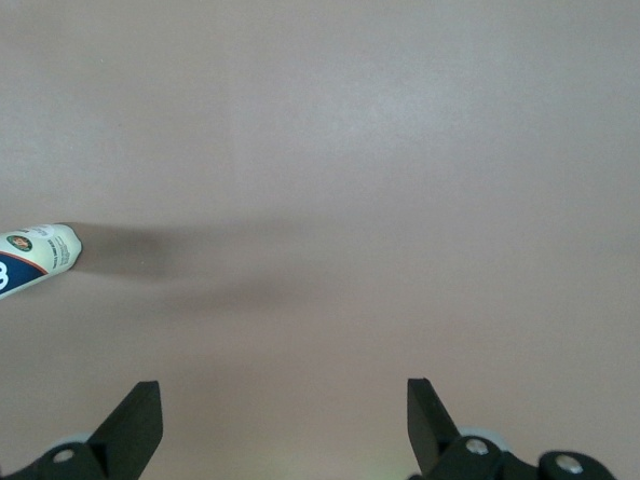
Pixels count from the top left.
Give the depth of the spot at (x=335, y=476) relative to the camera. 697 millimeters.
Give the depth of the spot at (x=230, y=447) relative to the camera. 683 millimeters.
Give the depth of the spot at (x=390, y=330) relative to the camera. 647 millimeters.
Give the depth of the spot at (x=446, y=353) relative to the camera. 656 millimeters.
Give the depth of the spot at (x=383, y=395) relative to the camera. 669 millimeters.
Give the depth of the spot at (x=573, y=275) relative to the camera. 633 millimeters.
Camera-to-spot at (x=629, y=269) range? 632 millimeters.
